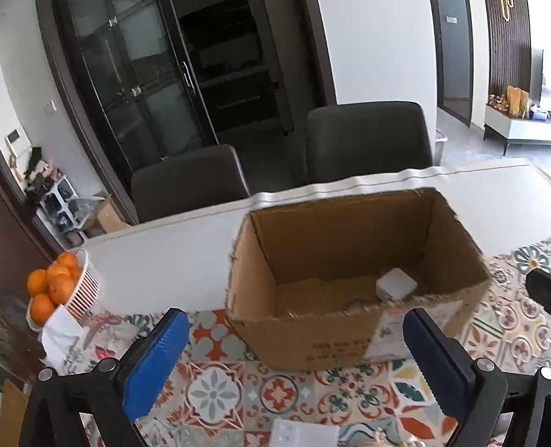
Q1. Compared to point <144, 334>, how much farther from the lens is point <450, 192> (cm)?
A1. From the viewpoint, point <450, 192> is farther than point <144, 334> by approximately 7 cm.

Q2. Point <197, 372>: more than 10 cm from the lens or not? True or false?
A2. True.

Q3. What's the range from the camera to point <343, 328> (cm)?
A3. Point <343, 328> has a depth from the camera of 20 cm.

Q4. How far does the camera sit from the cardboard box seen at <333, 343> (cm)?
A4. In camera coordinates, the cardboard box seen at <333, 343> has a depth of 22 cm.

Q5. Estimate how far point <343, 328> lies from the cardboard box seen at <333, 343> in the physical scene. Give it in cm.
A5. Going straight from the cardboard box seen at <333, 343> to point <343, 328> covers 3 cm.

